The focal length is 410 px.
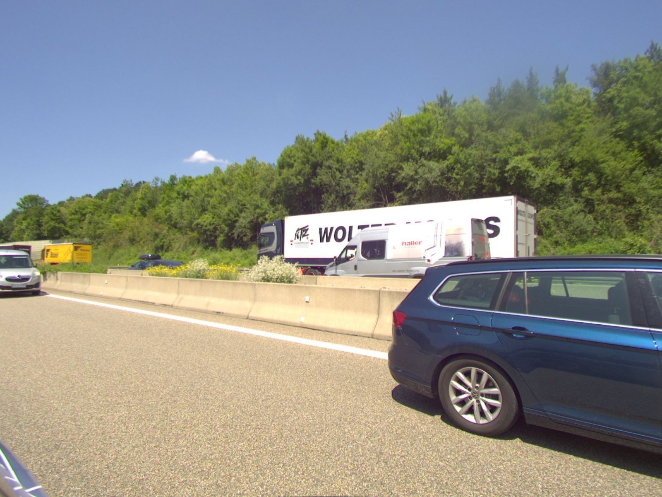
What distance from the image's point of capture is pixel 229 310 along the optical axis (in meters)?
9.97

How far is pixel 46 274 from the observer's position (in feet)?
65.8

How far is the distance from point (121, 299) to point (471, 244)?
1204 cm

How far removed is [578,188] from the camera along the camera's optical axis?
100 ft

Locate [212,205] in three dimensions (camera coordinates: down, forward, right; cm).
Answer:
(-606, 5919, -1702)

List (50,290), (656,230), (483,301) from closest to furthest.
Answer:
(483,301), (50,290), (656,230)

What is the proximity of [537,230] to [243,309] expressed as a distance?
10.4 meters

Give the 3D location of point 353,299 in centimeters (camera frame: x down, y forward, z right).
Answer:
(92, 770, 41)

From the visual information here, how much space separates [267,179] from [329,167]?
1089 cm

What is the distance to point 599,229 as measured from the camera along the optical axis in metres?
29.4

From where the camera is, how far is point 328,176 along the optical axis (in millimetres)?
45560

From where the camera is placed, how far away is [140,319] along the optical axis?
9921mm

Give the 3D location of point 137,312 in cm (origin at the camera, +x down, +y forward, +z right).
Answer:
(168, 1113, -524)

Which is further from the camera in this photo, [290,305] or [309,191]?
[309,191]

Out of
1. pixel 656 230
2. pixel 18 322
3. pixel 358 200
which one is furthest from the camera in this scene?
pixel 358 200

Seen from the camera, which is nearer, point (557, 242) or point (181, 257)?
point (557, 242)

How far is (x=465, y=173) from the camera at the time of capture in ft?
123

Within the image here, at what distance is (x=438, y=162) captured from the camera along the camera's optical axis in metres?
41.6

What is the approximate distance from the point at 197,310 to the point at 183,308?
2.29ft

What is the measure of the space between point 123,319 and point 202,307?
1.86m

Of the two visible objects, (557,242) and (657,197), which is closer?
(557,242)

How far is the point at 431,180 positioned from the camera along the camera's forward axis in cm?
3628

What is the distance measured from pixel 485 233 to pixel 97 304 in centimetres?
1295
